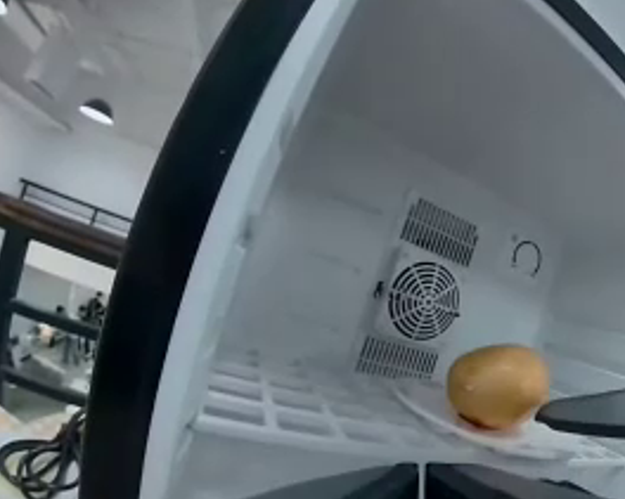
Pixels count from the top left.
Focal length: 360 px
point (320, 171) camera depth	33 cm.
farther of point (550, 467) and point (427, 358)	Point (427, 358).
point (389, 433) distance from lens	18 cm.
